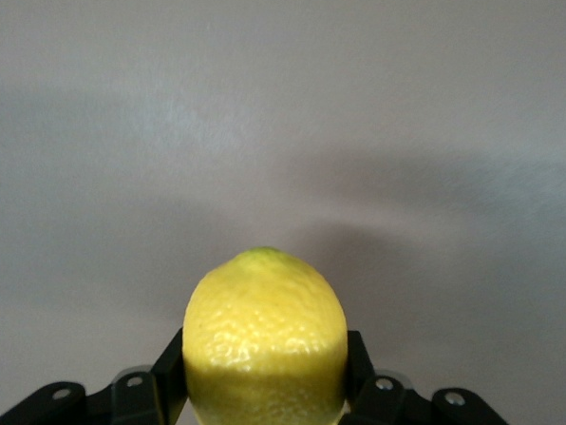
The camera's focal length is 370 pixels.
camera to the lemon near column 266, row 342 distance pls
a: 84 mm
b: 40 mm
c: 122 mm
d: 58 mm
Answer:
c: 122 mm
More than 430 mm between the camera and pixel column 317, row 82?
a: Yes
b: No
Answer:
b: No
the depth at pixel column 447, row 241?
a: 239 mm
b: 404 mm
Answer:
a: 239 mm
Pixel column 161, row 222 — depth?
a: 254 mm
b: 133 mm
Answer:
a: 254 mm
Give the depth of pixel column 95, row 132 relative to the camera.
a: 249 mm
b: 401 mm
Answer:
a: 249 mm
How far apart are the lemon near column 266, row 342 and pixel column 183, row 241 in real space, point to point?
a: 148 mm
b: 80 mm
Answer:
a: 148 mm
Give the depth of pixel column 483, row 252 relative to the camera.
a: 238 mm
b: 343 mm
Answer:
a: 238 mm
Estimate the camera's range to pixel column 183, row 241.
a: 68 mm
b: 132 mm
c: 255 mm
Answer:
c: 255 mm
